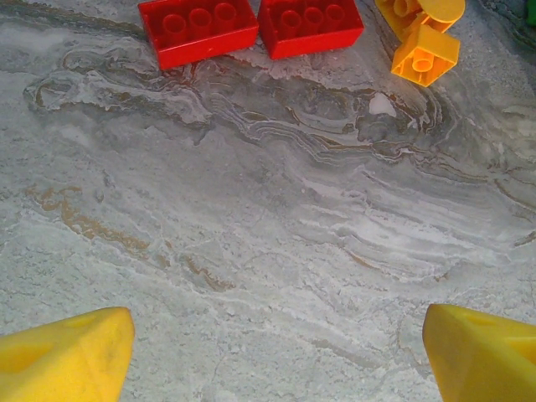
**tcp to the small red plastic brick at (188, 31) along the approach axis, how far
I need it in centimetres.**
Something like 14.9 cm.

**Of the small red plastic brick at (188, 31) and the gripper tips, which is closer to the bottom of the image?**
The gripper tips are nearer the bottom of the image than the small red plastic brick at (188, 31).

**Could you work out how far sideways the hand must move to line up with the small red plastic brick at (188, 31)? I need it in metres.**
Should be 0.053 m to the left.

